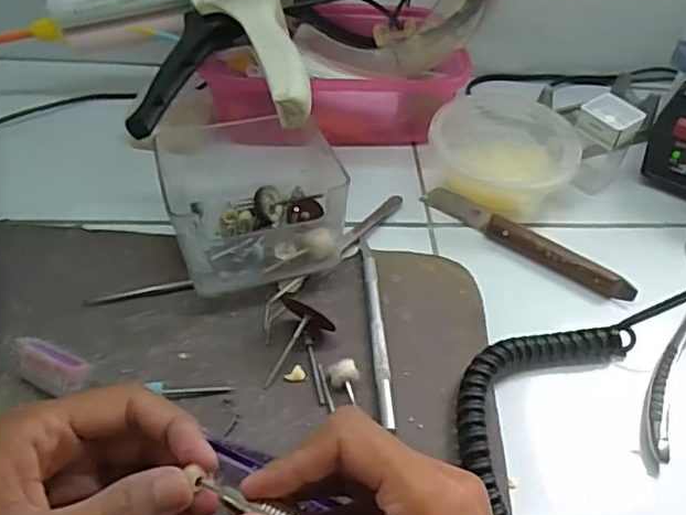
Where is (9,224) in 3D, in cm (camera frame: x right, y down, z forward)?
(-20.1, -2.0, 39.7)

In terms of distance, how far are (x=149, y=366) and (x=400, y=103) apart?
0.832 ft

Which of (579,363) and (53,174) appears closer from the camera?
(579,363)

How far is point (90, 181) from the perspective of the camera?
0.465 metres

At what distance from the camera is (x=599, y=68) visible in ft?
1.839

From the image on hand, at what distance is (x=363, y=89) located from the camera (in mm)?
451

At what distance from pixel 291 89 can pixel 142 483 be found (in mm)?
215

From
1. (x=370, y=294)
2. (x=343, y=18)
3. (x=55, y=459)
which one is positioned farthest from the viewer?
(x=343, y=18)

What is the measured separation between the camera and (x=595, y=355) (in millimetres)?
356

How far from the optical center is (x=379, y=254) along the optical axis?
1.335 feet

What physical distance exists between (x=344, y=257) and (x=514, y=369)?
12.4cm

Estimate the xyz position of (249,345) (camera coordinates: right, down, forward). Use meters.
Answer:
(-0.052, 0.049, 0.360)

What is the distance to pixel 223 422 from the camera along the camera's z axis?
319 millimetres

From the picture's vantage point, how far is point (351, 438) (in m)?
0.218

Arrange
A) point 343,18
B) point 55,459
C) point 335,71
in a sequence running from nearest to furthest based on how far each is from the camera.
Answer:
point 55,459, point 335,71, point 343,18

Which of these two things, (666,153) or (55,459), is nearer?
(55,459)

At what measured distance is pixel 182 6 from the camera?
1.388 ft

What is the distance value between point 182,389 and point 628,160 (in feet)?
1.165

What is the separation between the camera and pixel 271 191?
1.313 ft

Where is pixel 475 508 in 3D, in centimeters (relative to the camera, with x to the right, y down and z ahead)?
(4.5, 8.5, 21.4)

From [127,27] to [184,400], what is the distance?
0.871ft

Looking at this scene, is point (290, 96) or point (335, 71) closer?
point (290, 96)

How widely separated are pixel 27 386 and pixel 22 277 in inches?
2.77
